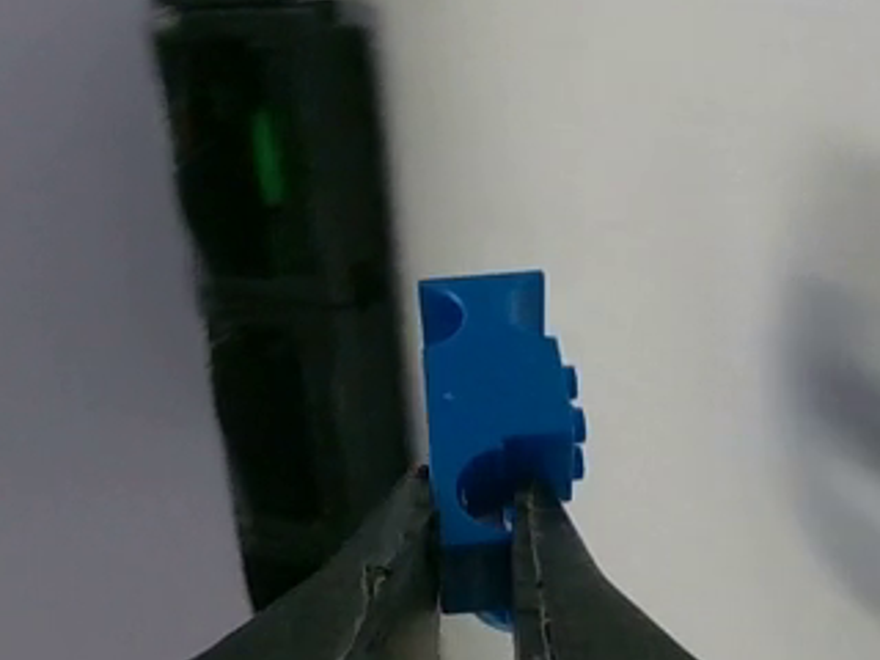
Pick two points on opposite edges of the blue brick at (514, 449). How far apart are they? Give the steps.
Physical size ≈ 2.0 cm
Endpoints: (431, 455), (582, 445)
Apparent size = √((582 - 431)² + (455 - 445)²) = 151 px
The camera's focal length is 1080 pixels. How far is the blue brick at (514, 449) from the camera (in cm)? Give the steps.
Depth = focal length · physical size / apparent size = 1080 · 2.0 / 151 = 14.3 cm
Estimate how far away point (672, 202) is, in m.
0.19
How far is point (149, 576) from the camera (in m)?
0.92
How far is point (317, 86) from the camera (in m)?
0.42
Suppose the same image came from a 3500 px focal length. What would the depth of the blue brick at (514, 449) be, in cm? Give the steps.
Depth = focal length · physical size / apparent size = 3500 · 2.0 / 151 = 46.4 cm
